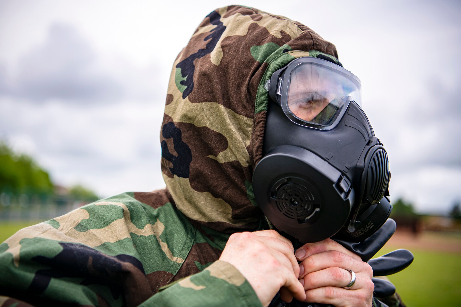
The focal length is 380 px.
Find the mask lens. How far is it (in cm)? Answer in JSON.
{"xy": [320, 92], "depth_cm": 44.7}
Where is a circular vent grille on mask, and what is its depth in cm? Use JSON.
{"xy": [377, 177], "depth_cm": 39.7}
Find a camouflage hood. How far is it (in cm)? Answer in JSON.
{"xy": [226, 110], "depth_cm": 47.9}
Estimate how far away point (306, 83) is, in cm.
44.7
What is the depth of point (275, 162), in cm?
39.4
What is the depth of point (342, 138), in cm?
41.3
